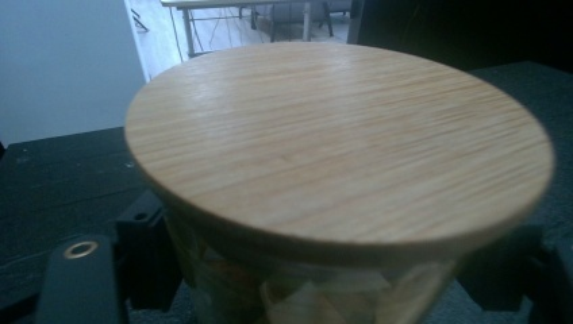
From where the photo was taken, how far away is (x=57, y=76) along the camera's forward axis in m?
1.34

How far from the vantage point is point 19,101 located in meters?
1.32

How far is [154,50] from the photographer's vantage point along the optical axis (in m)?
2.55

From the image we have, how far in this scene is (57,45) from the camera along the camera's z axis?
1.29 metres

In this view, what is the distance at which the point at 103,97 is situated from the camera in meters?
1.47

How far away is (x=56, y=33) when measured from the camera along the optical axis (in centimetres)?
127.2

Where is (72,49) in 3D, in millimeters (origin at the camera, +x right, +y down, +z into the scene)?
(-973, -515, 1321)

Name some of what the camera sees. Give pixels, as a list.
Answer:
- round wooden lid (338, 142)

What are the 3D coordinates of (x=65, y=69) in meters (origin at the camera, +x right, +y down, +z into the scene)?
(-1.022, -0.430, 1.345)

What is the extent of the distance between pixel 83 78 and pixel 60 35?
0.644ft

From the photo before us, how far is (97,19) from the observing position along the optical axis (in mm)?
1318

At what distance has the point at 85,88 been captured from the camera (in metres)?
1.42
